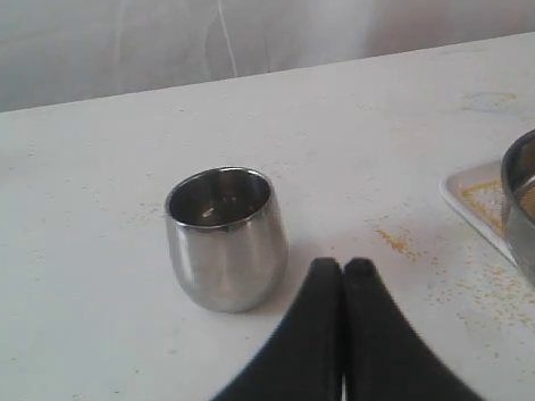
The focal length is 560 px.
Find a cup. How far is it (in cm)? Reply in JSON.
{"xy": [226, 236], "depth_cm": 32.3}
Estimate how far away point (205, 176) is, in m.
0.371
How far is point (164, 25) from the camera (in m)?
0.734
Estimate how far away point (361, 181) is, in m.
0.491
